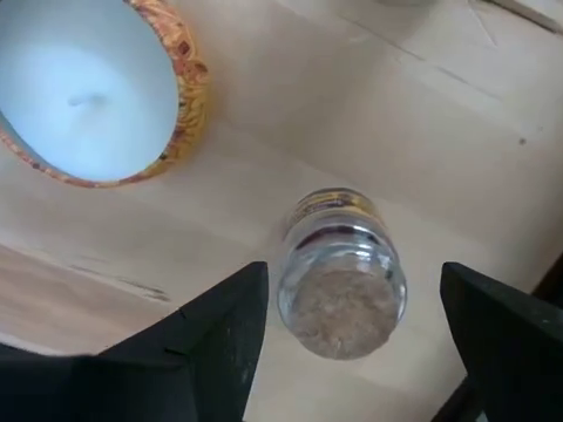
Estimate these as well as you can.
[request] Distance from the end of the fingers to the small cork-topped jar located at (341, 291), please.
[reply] ~0.9 centimeters
